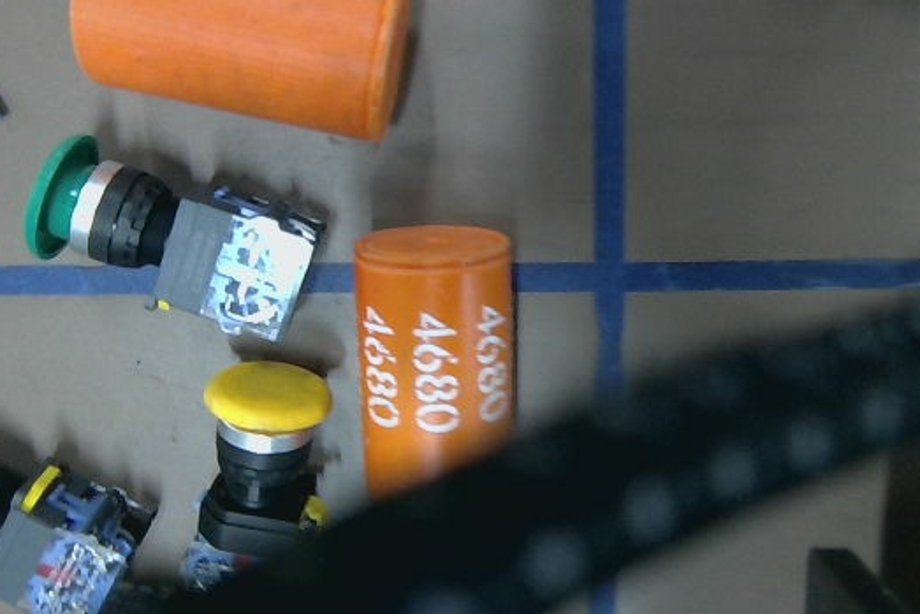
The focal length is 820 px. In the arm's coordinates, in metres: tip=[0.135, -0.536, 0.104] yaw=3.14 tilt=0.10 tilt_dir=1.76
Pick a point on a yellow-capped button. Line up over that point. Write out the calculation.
Yellow-capped button: pixel (254, 394)
Going straight down, the gripper lands at: (519, 376)
Error right in the image ≈ -0.081 m
Error up in the image ≈ 0.005 m (measured in the arm's xy plane; from this camera angle, the point appears below the landing spot)
Image right, in the arm's axes = (cos(yaw), sin(yaw)) = (cos(3.14), sin(3.14)) = (-1.000, 0.002)
Image up, in the arm's axes = (-sin(yaw), cos(yaw)) = (-0.002, -1.000)
Move = error right · image right + error up · image up = -0.081 · (-1.000, 0.002) + 0.005 · (-0.002, -1.000) = (0.081, -0.005) m
New position = tip + move = (0.135, -0.536) + (0.081, -0.005) = (0.216, -0.541) m
Distance to move = √(0.081² + (-0.005)²) = 0.081 m
Lined up already (within 0.02 m)? 0.081 ≥ 0.02, so no
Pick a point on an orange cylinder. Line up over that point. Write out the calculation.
Orange cylinder: pixel (203, 20)
Going straight down, the gripper lands at: (519, 376)
Error right in the image ≈ -0.079 m
Error up in the image ≈ 0.112 m
Image right, in the arm's axes = (cos(yaw), sin(yaw)) = (cos(3.14), sin(3.14)) = (-1.000, 0.002)
Image up, in the arm's axes = (-sin(yaw), cos(yaw)) = (-0.002, -1.000)
Move = error right · image right + error up · image up = -0.079 · (-1.000, 0.002) + 0.112 · (-0.002, -1.000) = (0.079, -0.112) m
New position = tip + move = (0.135, -0.536) + (0.079, -0.112) = (0.214, -0.648) m
Distance to move = √(0.079² + (-0.112)²) = 0.137 m
Lined up already (within 0.02 m)? 0.137 ≥ 0.02, so no
